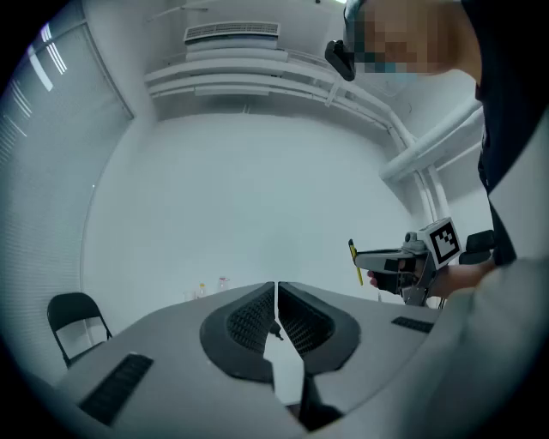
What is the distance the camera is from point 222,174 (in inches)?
38.43

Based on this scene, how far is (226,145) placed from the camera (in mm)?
1069

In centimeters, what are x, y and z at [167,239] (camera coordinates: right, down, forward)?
(-76.0, 14.7, 75.6)

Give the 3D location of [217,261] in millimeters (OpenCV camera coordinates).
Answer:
(-380, 278, 788)

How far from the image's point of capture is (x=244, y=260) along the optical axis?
822 mm

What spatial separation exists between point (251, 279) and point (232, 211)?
49.4 centimetres

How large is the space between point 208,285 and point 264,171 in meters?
0.953

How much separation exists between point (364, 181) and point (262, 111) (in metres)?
1.457

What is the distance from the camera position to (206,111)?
3.907ft

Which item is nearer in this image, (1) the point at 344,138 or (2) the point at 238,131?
(2) the point at 238,131

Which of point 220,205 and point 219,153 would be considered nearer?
point 220,205

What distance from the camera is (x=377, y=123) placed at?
1269mm

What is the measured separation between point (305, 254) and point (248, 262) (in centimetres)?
41.0

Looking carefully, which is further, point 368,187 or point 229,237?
point 368,187

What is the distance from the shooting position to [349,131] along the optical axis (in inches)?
57.90

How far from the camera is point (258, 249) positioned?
0.859 m

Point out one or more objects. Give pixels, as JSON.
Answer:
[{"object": "knife", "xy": [353, 255]}]

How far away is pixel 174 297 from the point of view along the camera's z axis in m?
0.651
